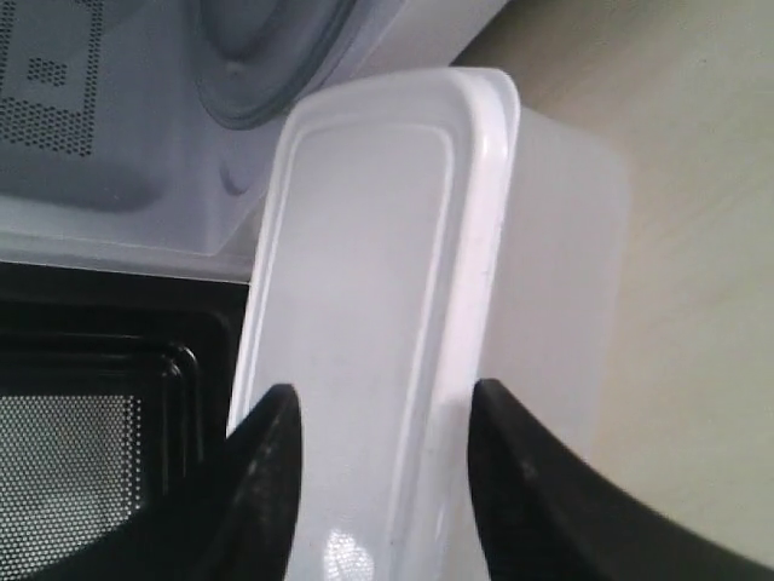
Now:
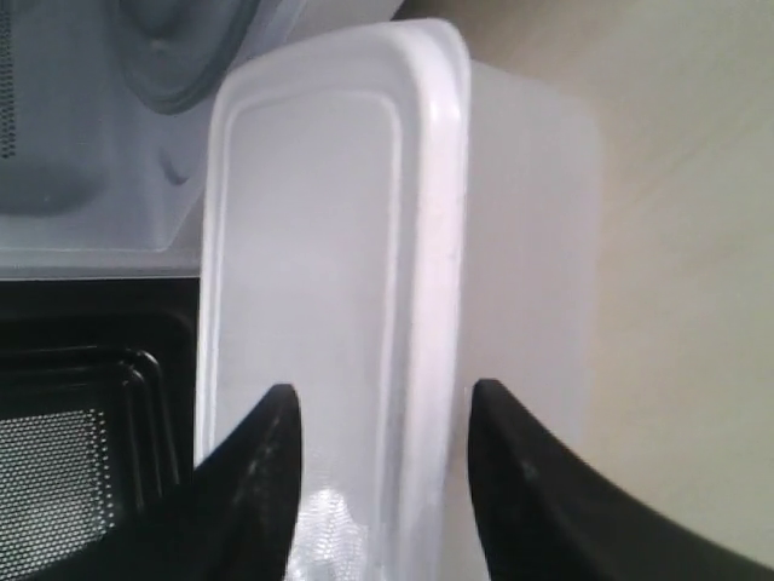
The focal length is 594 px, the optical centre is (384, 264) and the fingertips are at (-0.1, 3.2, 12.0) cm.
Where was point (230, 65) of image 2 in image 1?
[302, 91]
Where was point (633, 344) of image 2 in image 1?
[642, 369]
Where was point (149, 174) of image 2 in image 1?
[209, 184]
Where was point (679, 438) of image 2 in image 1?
[678, 454]
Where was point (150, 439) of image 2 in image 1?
[180, 431]
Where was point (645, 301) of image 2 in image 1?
[656, 331]
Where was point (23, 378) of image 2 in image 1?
[69, 359]
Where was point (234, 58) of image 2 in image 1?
[306, 85]
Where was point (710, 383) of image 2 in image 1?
[710, 406]
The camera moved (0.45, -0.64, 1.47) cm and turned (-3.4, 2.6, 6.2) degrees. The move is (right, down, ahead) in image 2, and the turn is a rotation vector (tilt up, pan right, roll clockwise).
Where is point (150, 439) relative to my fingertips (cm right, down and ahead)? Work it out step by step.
In image 1: (180, 431)
Lens distortion: small
Without the rotation = (180, 431) rotated by (3.4, -2.6, -6.2) degrees = (170, 418)
Disparity in y = 418 − 439 = -21 px
Pixels from centre = 418 − 264 = 154 px
Depth = (focal length × move down − pixels from centre × move ahead) ÷ disparity = (594 × (-0.64) − 154 × 1.47) ÷ (-21) = (-380.16 − 226.38) ÷ (-21) = -606.54 ÷ (-21) = 28.9 cm
Right of the camera = (x − centre x) × depth ÷ focal length = (150 − 384) × 28.9 ÷ 594 = -11.4 cm
Down from the camera = (y − centre y) × depth ÷ focal length = (439 − 264) × 28.9 ÷ 594 = 8.5 cm
Offset = (right, down, depth) − fingertips = (-11.4, 8.5, 28.9) − (-0.1, 3.2, 12.0) = (-11.3, 5.3, 16.9) cm
Between the fingers? no
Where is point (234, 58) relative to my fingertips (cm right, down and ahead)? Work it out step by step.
In image 1: (306, 85)
Lens distortion: small
Without the rotation = (306, 85) rotated by (3.4, -2.6, -6.2) degrees = (255, 56)
Disparity in x = 255 − 234 = 21 px
Pixels from centre = 255 − 384 = -129 px
Depth = (focal length × move right − pixels from centre × move ahead) ÷ disparity = (594 × 0.45 − (-129) × 1.47) ÷ 21 = (267.3 − (-189.63)) ÷ 21 = 456.93 ÷ 21 = 21.8 cm
Right of the camera = (x − centre x) × depth ÷ focal length = (234 − 384) × 21.8 ÷ 594 = -5.5 cm
Down from the camera = (y − centre y) × depth ÷ focal length = (58 − 264) × 21.8 ÷ 594 = -7.6 cm
Offset = (right, down, depth) − fingertips = (-5.5, -7.6, 21.8) − (-0.1, 3.2, 12.0) = (-5.4, -10.8, 9.8) cm
Between the fingers? no
